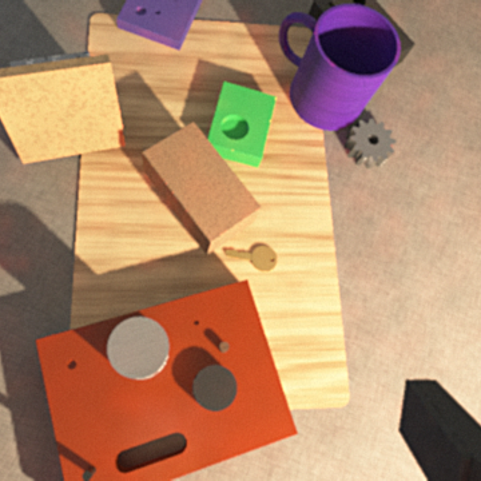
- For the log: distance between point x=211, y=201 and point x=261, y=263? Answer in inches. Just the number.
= 3.2
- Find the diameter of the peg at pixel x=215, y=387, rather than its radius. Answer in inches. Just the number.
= 1.4
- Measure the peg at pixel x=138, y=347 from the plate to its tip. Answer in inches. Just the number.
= 1.9
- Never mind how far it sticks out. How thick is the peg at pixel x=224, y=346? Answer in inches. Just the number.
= 0.3
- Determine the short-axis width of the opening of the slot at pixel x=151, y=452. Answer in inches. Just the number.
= 0.7
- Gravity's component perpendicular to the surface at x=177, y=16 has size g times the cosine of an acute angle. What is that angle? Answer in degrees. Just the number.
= 0
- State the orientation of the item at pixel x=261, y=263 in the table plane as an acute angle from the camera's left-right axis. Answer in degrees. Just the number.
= 1
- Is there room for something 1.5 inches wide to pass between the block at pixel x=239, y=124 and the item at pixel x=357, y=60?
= No.
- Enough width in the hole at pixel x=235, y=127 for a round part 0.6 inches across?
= Yes.
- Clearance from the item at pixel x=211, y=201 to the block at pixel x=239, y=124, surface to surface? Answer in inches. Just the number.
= 0.2
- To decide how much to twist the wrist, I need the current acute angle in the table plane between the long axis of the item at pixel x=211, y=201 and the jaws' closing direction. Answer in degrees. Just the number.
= 50
